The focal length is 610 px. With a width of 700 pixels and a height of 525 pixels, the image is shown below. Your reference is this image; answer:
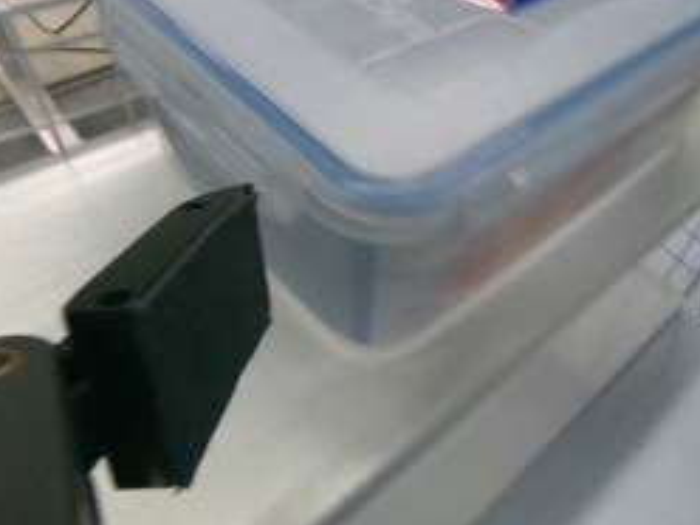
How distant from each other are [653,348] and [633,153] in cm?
25.5

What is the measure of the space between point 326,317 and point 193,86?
2.64 inches

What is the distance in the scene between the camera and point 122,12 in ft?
0.523

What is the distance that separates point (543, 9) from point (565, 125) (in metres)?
0.048

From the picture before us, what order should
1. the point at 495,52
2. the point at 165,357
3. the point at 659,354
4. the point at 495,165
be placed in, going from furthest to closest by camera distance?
the point at 659,354 > the point at 495,52 > the point at 495,165 > the point at 165,357

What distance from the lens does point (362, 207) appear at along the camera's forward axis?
120mm

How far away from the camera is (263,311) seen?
4.31 inches

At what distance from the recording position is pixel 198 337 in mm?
87

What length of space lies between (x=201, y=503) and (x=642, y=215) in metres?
0.164

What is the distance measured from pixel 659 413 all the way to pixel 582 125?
0.992 ft

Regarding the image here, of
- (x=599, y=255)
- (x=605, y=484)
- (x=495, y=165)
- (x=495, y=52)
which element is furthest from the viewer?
(x=605, y=484)

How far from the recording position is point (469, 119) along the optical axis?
130mm

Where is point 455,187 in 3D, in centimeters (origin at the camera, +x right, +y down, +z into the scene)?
(2.2, -1.5, 12.1)

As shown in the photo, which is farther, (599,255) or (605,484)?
(605,484)

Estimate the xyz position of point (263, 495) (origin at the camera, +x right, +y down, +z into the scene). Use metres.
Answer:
(-0.019, 0.052, 0.144)

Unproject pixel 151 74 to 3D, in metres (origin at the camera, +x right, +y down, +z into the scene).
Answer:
(-0.049, -0.048, 0.161)

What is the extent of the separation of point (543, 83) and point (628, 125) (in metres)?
0.034

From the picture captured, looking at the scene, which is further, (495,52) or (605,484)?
(605,484)

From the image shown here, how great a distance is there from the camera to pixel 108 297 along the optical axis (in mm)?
77

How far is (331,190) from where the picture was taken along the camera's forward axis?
121 millimetres

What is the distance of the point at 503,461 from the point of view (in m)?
0.339

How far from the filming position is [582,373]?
37.3 cm

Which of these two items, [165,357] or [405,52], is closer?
[165,357]
